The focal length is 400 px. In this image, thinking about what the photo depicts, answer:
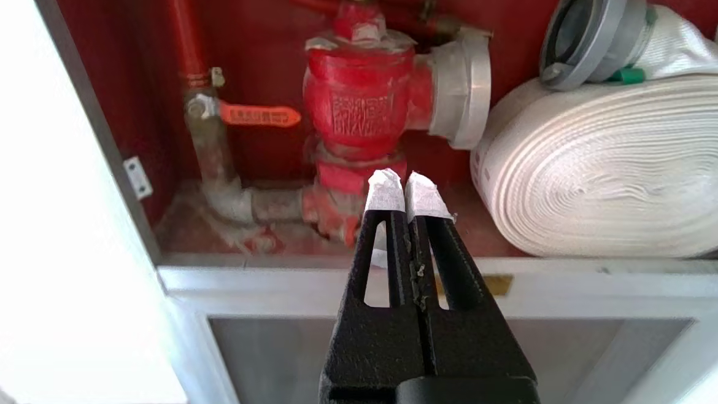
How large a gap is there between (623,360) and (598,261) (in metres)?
0.216

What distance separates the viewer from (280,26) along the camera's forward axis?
0.413 metres

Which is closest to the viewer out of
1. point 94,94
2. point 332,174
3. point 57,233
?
point 94,94

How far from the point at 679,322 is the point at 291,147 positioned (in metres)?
0.521

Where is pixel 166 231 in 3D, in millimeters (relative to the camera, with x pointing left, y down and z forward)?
(230, 35, 476)

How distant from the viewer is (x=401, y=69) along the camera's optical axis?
339mm

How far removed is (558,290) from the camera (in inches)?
16.53

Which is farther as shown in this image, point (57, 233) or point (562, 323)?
point (57, 233)

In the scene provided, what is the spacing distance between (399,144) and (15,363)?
3.657ft

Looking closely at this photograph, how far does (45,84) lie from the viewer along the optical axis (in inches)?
11.52

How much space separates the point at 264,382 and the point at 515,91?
1.731 ft

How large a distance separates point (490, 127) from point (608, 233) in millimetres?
171

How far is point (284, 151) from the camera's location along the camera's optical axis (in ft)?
1.766

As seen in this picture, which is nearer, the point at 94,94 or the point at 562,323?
the point at 94,94

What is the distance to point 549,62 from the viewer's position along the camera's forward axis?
383mm

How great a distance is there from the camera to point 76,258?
69.3 cm

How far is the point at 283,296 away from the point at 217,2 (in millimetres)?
316

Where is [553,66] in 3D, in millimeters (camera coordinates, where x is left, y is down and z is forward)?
(-178, -125, 354)

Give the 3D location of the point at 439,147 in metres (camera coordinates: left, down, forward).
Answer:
(-0.104, -0.071, 0.510)

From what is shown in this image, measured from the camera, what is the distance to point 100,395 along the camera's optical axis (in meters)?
1.090

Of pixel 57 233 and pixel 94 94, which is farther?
pixel 57 233

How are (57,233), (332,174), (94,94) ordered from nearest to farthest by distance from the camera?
(94,94)
(332,174)
(57,233)

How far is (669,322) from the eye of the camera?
0.449 metres
